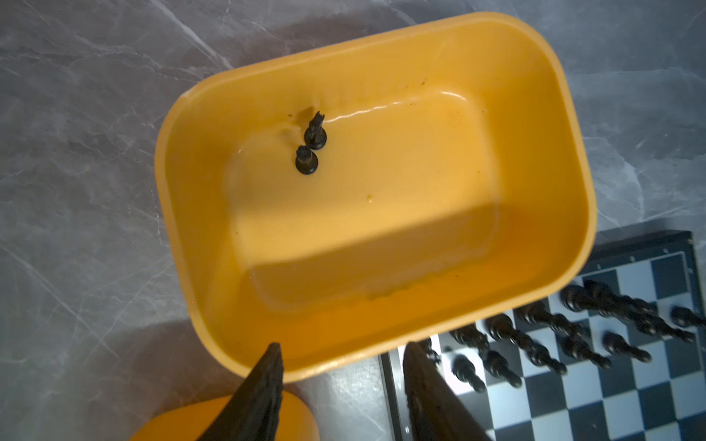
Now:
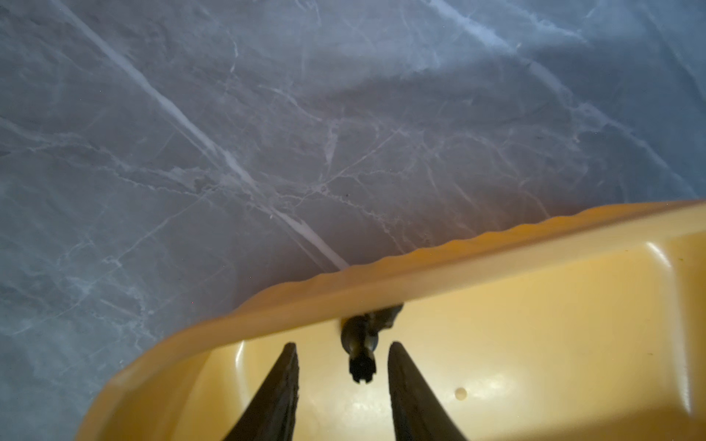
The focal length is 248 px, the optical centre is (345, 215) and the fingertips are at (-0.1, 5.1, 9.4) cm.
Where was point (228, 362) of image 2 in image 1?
[226, 183]
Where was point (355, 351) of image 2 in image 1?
[303, 148]
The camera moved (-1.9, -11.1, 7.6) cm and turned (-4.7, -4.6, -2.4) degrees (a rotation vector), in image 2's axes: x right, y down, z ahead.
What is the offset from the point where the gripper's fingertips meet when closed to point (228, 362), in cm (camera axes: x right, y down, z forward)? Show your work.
In image 1: (226, 183)
Lens distortion: small
Corrected for the turn = (226, 183) rotated by (4.7, 4.6, 2.4) degrees = (250, 159)
Disparity in y = 159 - 362 = -203 px
Pixels from centre = 159 - 215 = -56 px
Depth = (focal length * move down - pixels from centre * move ahead) / disparity = (248 * (-11.1) - (-56) * 7.6) / (-203) = (-2752.8 - (-425.6)) / (-203) = -2327.2 / (-203) = 11.5 cm
Right of the camera ≈ -5.4 cm
Down from the camera ≈ 6.4 cm
From the fingertips = (right, down, depth) - fingertips = (-5.4, 6.4, 11.5) - (-0.1, 5.1, 9.4) = (-5.3, 1.3, 2.1) cm
Is that point where the fingertips would close? no
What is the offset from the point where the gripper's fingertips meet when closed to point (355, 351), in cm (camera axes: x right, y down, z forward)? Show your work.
In image 1: (303, 148)
Lens distortion: small
Corrected for the turn = (303, 148) rotated by (4.7, 4.6, 2.4) degrees = (326, 125)
Disparity in y = 125 - 351 = -226 px
Pixels from centre = 125 - 215 = -90 px
Depth = (focal length * move down - pixels from centre * move ahead) / disparity = (248 * (-11.1) - (-90) * 7.6) / (-226) = (-2752.8 - (-684)) / (-226) = -2068.8 / (-226) = 9.2 cm
Right of the camera ≈ 0.4 cm
Down from the camera ≈ 4.7 cm
From the fingertips = (right, down, depth) - fingertips = (0.4, 4.7, 9.2) - (-0.1, 5.1, 9.4) = (0.5, -0.4, -0.2) cm
Is that point where the fingertips would close? yes
